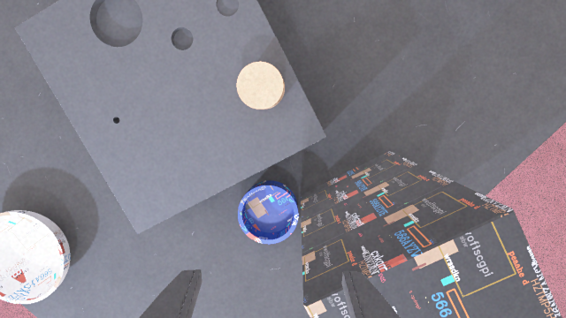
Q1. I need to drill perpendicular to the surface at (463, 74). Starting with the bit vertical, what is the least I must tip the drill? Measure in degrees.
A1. 0 degrees

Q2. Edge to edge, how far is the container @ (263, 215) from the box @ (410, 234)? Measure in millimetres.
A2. 5 millimetres

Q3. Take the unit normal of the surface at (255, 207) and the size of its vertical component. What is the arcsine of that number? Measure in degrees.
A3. 90 degrees

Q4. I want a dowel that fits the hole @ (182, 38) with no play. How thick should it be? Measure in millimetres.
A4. 17 millimetres

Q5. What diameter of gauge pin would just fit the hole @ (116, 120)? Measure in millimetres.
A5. 5 millimetres

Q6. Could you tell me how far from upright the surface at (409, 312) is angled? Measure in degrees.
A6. 90 degrees

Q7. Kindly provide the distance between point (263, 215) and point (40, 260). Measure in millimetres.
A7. 230 millimetres

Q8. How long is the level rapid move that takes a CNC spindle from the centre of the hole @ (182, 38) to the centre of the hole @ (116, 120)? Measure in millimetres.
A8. 82 millimetres

